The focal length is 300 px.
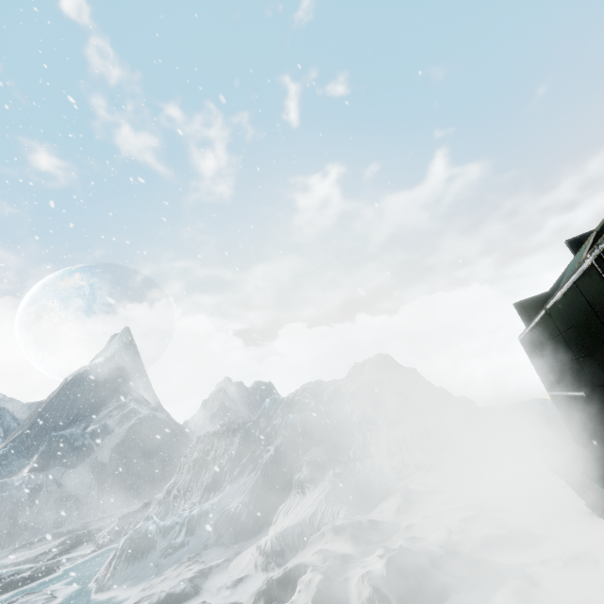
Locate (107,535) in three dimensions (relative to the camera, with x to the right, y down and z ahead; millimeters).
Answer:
(-10769, 12907, 16688)

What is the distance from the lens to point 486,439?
10.2 metres

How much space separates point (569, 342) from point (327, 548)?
5.53 meters

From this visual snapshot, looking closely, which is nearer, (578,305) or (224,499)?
(578,305)

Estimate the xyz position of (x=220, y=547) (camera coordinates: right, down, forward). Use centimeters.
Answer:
(-270, 813, 998)

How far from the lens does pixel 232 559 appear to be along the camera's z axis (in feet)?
29.0

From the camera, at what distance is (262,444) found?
15023mm

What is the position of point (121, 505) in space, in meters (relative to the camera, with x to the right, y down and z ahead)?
(-18.90, 21.27, 31.58)

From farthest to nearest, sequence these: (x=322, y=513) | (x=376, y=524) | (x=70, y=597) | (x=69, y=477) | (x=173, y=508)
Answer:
(x=69, y=477)
(x=173, y=508)
(x=70, y=597)
(x=322, y=513)
(x=376, y=524)

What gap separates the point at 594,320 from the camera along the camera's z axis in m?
3.70

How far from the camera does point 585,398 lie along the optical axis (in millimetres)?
5172

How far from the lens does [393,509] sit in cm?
665

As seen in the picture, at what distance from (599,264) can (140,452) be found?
1797 inches

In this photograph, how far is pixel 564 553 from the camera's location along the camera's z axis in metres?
3.50

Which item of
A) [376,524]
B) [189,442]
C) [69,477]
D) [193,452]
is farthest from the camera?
[189,442]

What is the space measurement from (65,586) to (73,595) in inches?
52.5

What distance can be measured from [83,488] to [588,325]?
43.8m

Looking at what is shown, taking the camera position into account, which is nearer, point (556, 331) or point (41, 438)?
point (556, 331)

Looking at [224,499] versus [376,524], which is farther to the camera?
[224,499]

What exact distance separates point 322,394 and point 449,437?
372 inches

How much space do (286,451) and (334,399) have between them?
494 cm

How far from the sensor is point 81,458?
3641 centimetres

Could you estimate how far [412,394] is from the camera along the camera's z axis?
41.3 ft
